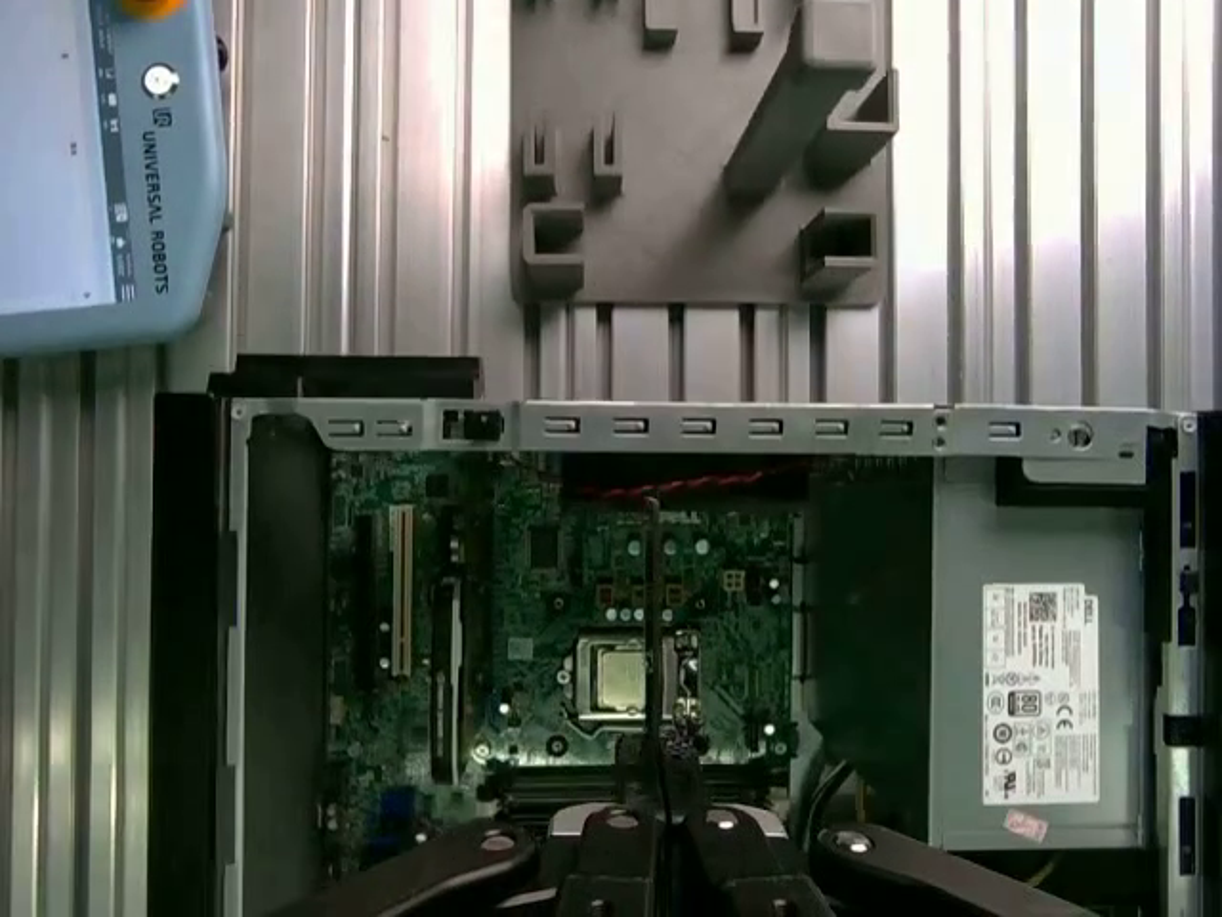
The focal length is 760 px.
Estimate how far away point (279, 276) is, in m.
0.408
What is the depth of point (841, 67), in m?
0.278
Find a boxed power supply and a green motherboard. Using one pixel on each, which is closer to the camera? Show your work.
Boxed power supply: at (1043, 648), depth ≈ 26.5 cm
Green motherboard: at (533, 572), depth ≈ 39.9 cm
Compare the depths: 26.5 < 39.9
Answer: boxed power supply
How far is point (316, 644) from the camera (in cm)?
38.4
